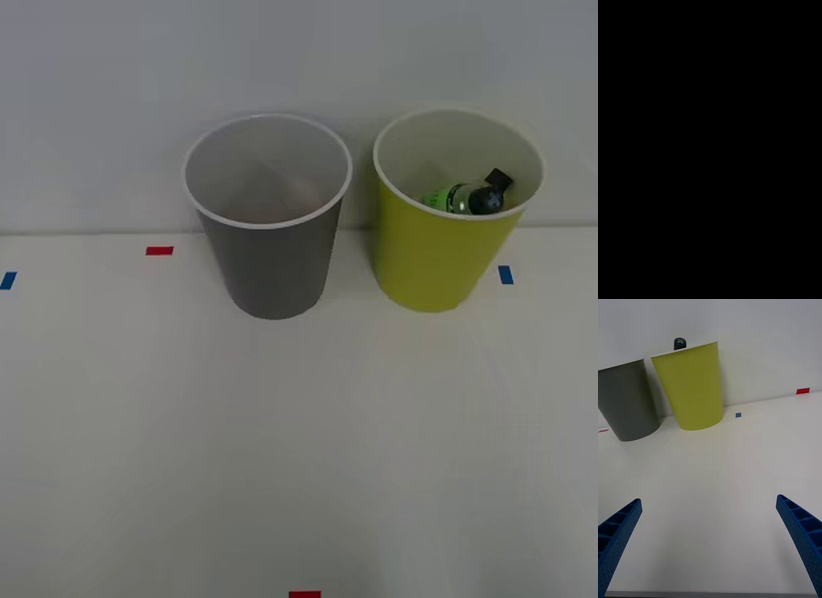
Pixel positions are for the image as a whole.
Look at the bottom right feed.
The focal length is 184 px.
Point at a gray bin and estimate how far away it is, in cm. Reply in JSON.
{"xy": [627, 404], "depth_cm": 54.7}
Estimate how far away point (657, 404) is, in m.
0.740
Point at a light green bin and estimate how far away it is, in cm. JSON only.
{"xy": [693, 388], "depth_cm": 50.8}
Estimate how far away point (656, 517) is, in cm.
30.8
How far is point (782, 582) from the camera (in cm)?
19.6
